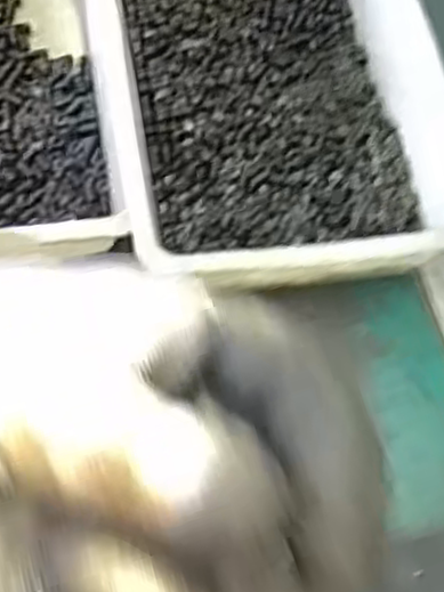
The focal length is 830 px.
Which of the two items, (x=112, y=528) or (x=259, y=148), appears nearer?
(x=112, y=528)

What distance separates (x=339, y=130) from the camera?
1.244 ft

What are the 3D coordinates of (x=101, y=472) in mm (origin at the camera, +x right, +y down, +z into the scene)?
(-21, 31, 145)

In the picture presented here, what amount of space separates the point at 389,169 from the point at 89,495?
10.21 inches

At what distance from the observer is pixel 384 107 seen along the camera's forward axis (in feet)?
1.273

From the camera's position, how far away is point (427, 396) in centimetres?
34.5

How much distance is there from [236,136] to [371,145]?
6.2cm

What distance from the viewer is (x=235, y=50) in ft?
1.278

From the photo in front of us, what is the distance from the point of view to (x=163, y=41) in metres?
0.377

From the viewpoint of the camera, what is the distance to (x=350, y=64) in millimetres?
404

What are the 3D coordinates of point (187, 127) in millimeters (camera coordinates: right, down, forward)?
(-15, -74, 361)

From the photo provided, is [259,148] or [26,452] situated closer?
[26,452]

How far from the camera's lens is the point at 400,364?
348mm

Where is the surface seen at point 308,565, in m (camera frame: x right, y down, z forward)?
(0.014, 0.044, 0.139)

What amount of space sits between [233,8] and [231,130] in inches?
2.92

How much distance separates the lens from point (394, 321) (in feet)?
1.159

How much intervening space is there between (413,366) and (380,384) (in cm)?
1.7

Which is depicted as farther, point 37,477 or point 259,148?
point 259,148

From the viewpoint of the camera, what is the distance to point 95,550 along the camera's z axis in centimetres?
14.4

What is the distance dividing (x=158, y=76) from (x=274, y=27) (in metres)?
0.073

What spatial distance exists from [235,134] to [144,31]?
6.7 centimetres
